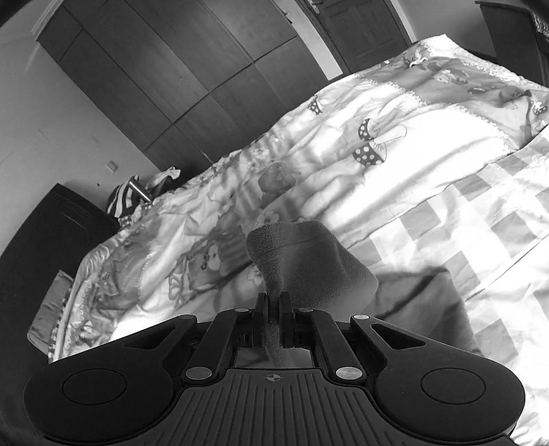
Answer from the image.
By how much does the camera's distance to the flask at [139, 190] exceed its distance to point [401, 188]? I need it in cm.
99.9

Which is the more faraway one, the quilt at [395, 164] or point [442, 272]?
quilt at [395, 164]

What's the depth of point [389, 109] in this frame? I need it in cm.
53.8

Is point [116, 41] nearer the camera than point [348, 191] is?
No

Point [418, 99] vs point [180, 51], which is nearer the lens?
point [418, 99]

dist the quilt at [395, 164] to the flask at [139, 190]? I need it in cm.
143.4

